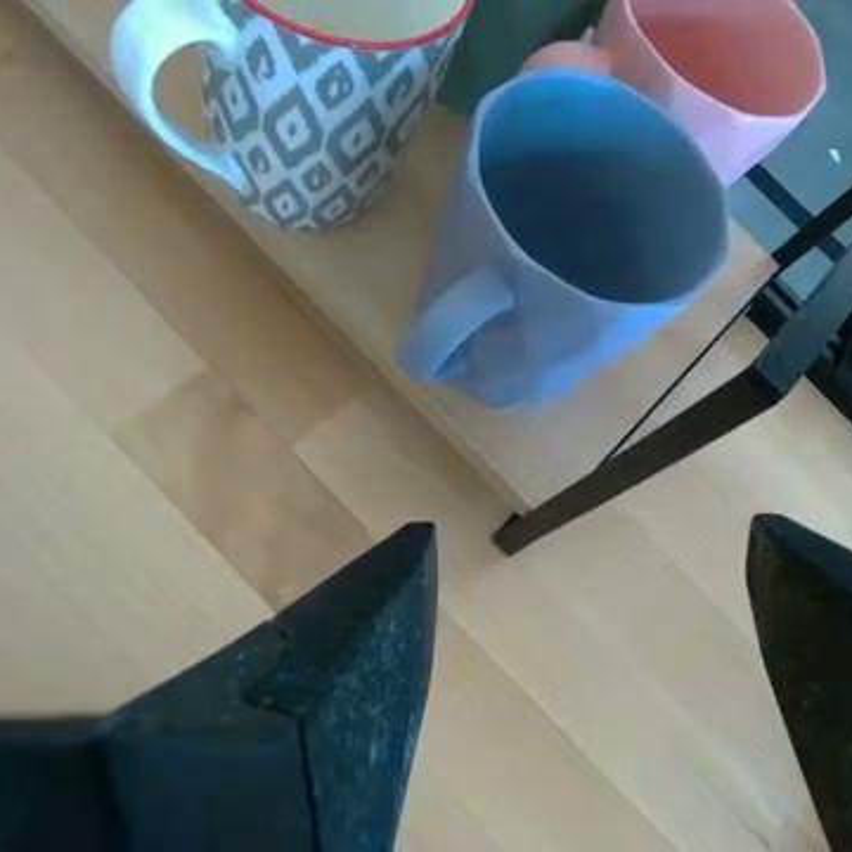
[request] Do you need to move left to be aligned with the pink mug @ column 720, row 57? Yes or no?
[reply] No.
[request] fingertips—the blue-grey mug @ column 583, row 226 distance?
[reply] About 19.8cm from the blue-grey mug @ column 583, row 226.
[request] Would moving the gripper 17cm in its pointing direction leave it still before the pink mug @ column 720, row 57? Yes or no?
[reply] Yes.
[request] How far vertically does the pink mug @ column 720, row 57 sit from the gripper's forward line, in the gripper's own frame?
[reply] The pink mug @ column 720, row 57 is 8.7cm up.
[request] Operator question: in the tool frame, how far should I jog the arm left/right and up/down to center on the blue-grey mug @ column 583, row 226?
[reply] Move 1.0cm right and 2.6cm up.
